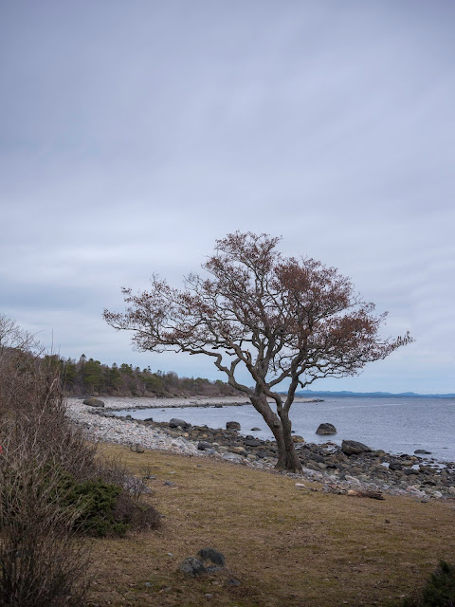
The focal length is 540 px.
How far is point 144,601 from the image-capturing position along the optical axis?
538cm

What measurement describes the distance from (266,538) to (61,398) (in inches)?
157

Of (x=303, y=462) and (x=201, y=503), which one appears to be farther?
(x=303, y=462)

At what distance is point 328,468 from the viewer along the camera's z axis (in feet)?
80.9

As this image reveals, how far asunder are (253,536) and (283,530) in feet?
2.29

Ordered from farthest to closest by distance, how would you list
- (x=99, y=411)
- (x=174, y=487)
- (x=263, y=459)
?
(x=99, y=411), (x=263, y=459), (x=174, y=487)

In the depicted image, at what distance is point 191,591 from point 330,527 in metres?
4.00

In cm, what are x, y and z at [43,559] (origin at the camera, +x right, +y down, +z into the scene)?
(-147, 204, 428)

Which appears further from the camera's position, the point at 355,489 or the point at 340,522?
the point at 355,489

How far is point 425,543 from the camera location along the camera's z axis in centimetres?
827

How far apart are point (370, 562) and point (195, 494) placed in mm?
4646

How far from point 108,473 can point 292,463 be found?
1004 cm

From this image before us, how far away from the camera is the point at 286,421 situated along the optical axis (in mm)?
17578

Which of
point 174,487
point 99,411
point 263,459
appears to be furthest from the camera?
point 99,411

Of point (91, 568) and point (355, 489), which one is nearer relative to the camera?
point (91, 568)

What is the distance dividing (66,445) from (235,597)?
12.4 ft

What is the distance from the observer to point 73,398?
76.8m

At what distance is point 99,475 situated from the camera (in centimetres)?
863

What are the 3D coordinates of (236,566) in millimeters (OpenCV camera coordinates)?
(114, 3343, 6820)

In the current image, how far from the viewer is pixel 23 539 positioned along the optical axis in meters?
4.35

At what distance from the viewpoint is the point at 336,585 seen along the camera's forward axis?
20.5 ft

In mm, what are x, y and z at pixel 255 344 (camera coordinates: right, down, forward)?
(963, 1420, 18484)

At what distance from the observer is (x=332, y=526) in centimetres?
918
